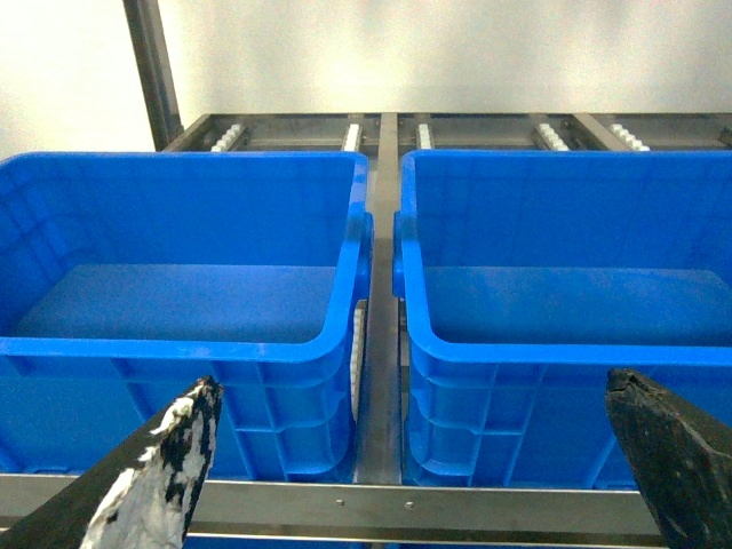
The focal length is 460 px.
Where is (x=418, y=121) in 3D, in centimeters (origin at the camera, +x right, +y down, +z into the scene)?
(10.3, -39.1, 109.9)

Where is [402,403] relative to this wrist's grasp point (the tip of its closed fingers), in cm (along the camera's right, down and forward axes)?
(1.6, 8.4, 31.7)

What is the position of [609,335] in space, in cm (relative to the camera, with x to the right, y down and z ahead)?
(26.0, 5.6, 51.2)

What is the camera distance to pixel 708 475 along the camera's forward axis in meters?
0.075

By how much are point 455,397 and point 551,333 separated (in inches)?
10.42

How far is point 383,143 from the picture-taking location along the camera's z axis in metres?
0.928

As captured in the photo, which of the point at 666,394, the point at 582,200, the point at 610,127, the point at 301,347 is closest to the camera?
the point at 666,394

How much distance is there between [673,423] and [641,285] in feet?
1.856

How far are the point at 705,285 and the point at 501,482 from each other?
410mm

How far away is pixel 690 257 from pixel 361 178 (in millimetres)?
439

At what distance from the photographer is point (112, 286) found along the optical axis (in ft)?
1.923

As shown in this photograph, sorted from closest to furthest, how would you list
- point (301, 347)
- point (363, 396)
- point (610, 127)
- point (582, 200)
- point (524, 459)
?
1. point (301, 347)
2. point (524, 459)
3. point (363, 396)
4. point (582, 200)
5. point (610, 127)

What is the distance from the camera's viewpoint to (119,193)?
1.825 ft

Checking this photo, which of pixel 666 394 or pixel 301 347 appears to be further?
pixel 301 347

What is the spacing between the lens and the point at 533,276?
0.588m

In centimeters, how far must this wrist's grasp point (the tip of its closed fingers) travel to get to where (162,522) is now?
5.3

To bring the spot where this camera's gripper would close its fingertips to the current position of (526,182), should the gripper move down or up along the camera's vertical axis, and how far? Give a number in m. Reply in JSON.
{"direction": "up", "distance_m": 0.142}

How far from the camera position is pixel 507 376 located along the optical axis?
0.278 meters

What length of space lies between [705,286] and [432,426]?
17.76 inches

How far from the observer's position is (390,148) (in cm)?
91.2

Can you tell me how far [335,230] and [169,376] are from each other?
321 mm

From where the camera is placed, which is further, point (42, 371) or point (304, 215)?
point (304, 215)

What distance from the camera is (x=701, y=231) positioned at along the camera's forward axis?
56.2cm

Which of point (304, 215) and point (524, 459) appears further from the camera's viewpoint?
point (304, 215)

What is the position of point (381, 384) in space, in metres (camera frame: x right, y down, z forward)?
(0.006, 0.093, 0.435)

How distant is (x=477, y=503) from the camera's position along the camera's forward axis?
362 millimetres

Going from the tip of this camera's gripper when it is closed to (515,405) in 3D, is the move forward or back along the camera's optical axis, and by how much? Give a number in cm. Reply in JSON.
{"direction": "forward", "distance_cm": 19.5}
